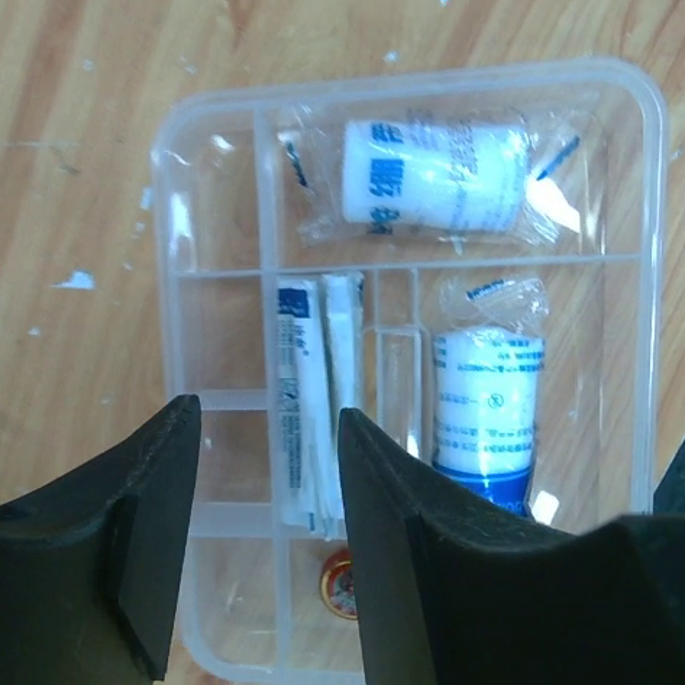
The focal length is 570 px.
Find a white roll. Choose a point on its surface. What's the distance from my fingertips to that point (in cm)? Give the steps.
Where the fingertips would meet: at (266, 413), depth ~ 14.9 cm
White roll: at (452, 177), depth ~ 16.4 cm
Ahead = object depth - fingertip depth = 16.4 - 14.9 = 1.5 cm
Right of the fingertips ~ 5.4 cm
Down from the fingertips ~ -6.7 cm
Distance = sqrt(ahead**2 + right**2 + down**2) = sqrt(1.5**2 + 5.4**2 + (-6.7)**2) = 8.7 cm
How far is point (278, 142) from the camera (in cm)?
20.3
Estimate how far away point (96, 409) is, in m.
0.23
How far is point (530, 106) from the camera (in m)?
0.19
